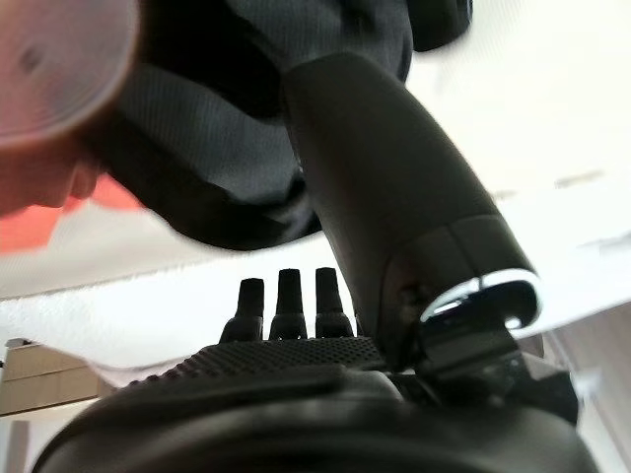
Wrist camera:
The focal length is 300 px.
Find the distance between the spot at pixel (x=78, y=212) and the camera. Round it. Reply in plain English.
Looks like 0.24m.
